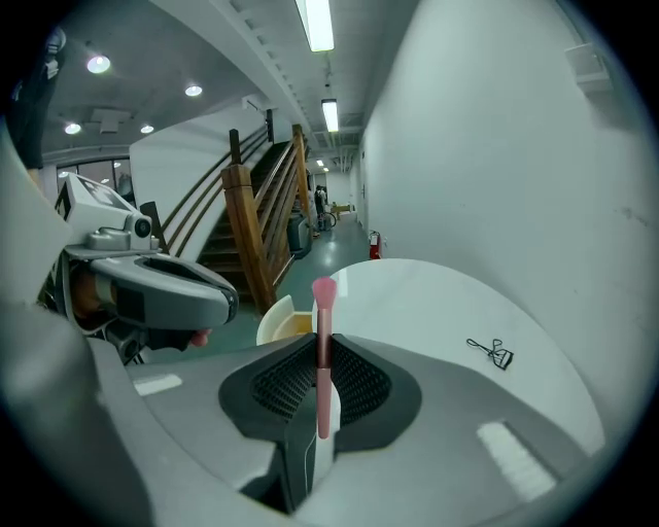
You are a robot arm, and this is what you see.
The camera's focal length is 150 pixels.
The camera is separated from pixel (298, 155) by 2473 mm.
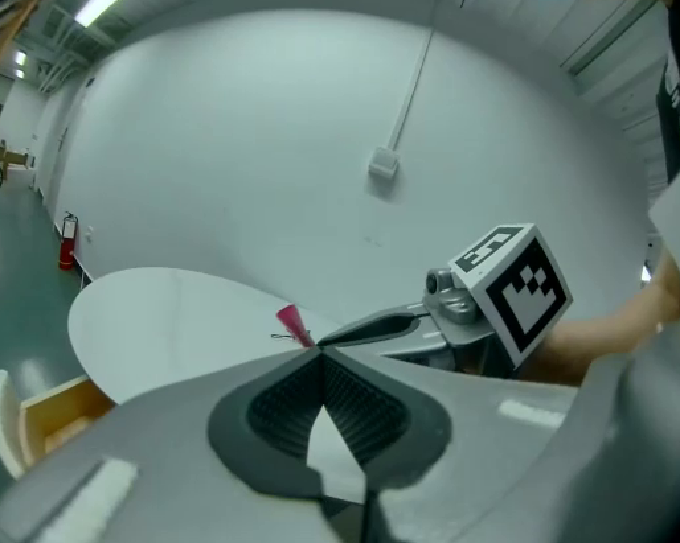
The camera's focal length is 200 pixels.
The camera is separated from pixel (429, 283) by 176 mm.
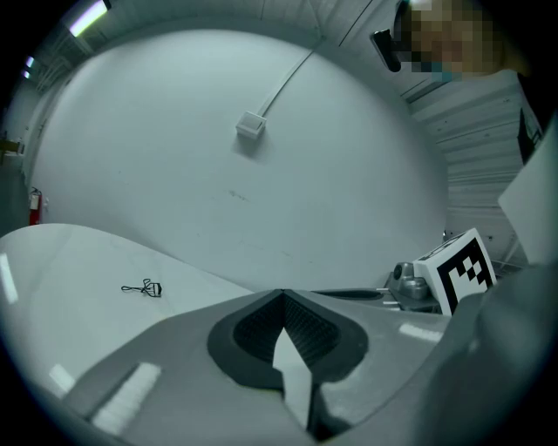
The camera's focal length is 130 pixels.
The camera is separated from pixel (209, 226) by 436 mm.
